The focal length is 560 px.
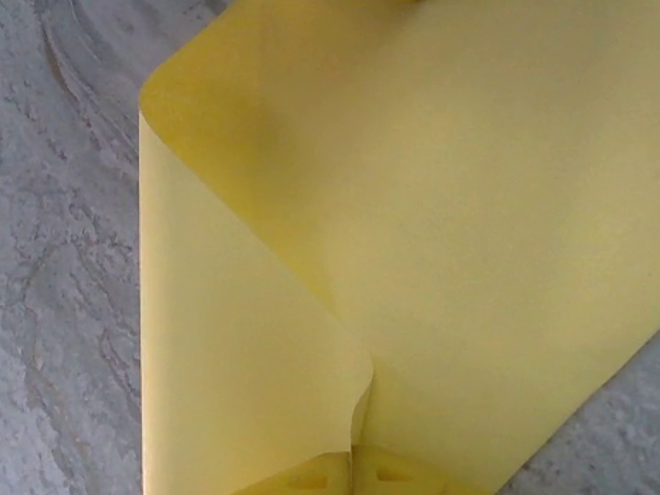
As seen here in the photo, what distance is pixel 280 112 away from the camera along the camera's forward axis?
10.8cm

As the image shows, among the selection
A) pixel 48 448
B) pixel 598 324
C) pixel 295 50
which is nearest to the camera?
pixel 598 324

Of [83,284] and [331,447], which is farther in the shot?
[83,284]

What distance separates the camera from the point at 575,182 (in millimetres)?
83

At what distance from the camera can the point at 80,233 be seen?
0.432 ft

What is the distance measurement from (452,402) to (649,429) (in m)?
0.03

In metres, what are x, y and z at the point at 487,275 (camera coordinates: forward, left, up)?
(0.088, -0.025, -0.005)

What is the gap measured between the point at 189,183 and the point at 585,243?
0.252 ft

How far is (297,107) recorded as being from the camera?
107 millimetres

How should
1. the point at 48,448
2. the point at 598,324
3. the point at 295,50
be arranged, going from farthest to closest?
the point at 48,448 → the point at 295,50 → the point at 598,324

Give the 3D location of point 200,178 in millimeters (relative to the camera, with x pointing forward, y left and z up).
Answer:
(115, 26, 14)

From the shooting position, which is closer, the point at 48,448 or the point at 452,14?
the point at 452,14

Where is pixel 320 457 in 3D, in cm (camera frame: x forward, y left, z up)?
(8.5, 0.2, -3.3)

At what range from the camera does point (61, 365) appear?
0.13 m

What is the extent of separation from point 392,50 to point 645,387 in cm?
6.8

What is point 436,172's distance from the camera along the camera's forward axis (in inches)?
3.66

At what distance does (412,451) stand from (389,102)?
6.0cm

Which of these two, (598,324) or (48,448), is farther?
(48,448)

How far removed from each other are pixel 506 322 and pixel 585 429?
0.02 m

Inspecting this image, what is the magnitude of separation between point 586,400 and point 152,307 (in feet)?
0.28

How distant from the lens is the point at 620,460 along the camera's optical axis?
0.256 feet

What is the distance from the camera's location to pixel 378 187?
0.10m

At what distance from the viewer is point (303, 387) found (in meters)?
0.10
